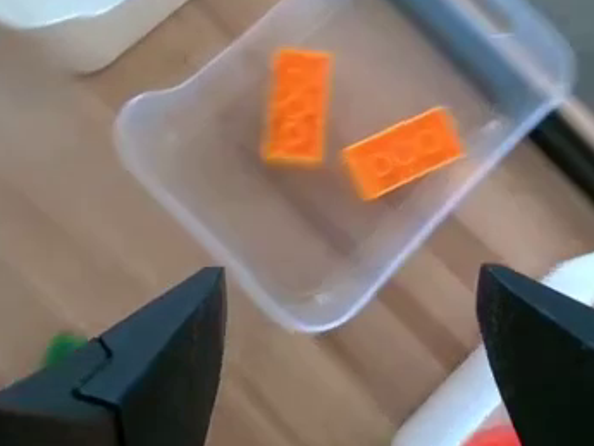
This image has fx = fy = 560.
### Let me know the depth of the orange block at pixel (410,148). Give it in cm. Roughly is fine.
approx. 32 cm

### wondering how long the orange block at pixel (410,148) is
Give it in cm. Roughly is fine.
approx. 7 cm

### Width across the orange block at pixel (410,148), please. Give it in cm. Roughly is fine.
approx. 3 cm

